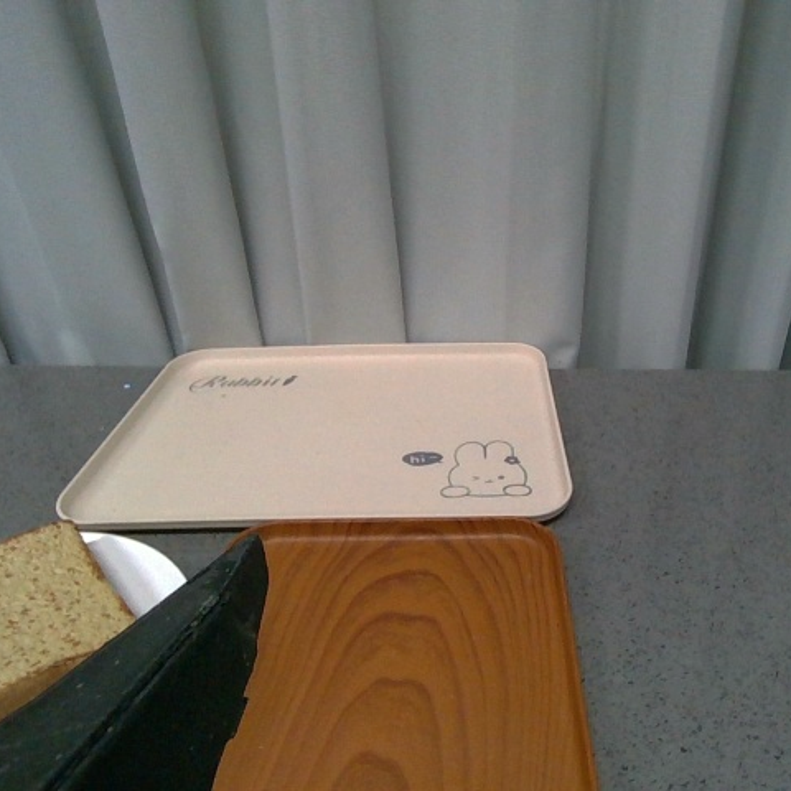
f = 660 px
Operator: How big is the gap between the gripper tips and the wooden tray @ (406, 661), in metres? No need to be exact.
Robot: Around 0.29 metres, I'd say.
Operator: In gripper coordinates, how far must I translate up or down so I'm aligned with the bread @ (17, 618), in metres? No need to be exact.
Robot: Move the gripper 0.19 metres down.
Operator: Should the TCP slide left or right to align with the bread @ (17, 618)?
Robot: Left, that's it.
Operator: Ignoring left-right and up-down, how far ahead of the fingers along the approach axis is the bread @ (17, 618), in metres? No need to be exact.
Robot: Something like 0.15 metres.
